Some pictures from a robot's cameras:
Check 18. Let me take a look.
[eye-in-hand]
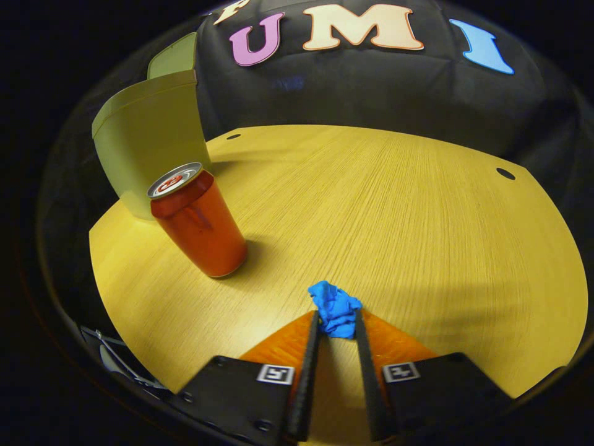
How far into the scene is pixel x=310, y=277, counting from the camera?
Somewhere near 17.7 cm.
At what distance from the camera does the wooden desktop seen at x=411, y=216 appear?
Somewhere near 21.3 cm.
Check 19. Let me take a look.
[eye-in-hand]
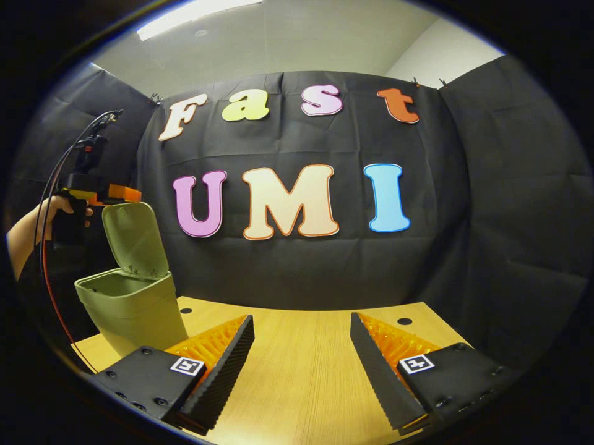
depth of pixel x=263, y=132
It's 76.4 cm away.
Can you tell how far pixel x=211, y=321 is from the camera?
Roughly 58.9 cm.
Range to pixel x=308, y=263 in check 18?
Maybe 19.0 cm.
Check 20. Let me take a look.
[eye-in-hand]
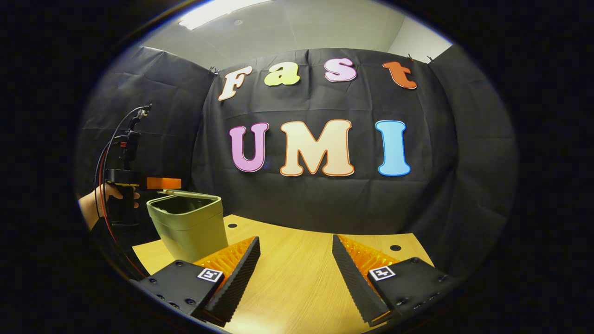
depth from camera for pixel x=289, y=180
That's 75.9 cm.
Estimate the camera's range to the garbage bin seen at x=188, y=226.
Roughly 25.9 cm from the viewpoint.
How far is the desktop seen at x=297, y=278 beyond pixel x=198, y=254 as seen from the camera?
Approximately 9.3 cm.
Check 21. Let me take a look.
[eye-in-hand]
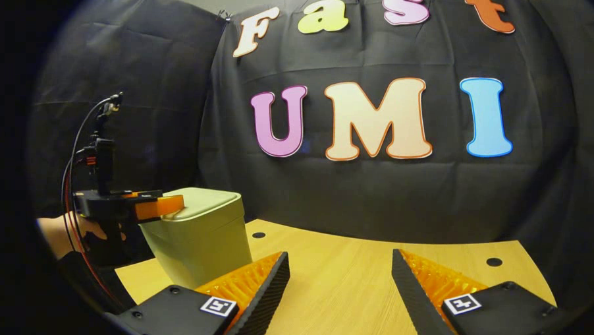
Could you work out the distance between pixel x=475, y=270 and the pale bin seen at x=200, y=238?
That's roughly 68.7 cm.
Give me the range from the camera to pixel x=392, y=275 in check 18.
It's roughly 16.0 cm from the lens.
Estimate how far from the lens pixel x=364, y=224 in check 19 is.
About 71.9 cm.
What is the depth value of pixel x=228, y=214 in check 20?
That's 89.6 cm.
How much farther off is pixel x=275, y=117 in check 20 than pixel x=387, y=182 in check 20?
Roughly 15.6 cm farther from the camera.
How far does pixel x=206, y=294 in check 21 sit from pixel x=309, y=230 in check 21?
It's about 78.0 cm.
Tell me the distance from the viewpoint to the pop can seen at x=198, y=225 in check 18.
The pop can seen at x=198, y=225 in check 18 sits about 14.6 cm away.
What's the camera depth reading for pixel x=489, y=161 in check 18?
Estimated at 31.9 cm.
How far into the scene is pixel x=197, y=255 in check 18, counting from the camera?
I'd say 16.3 cm.
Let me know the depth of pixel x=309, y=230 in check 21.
I'd say 83.7 cm.
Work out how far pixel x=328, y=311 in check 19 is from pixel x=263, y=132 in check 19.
Around 89.1 cm, point to point.
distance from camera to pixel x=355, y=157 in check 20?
66.0 cm from the camera.
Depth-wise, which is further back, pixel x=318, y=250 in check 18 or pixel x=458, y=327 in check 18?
The more distant is pixel x=318, y=250 in check 18.
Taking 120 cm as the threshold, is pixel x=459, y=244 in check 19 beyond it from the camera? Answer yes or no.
No.
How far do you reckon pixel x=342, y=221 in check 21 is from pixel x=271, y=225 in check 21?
My estimate is 31.9 cm.
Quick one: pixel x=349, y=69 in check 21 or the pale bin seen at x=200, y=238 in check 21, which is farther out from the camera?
Probably pixel x=349, y=69 in check 21.
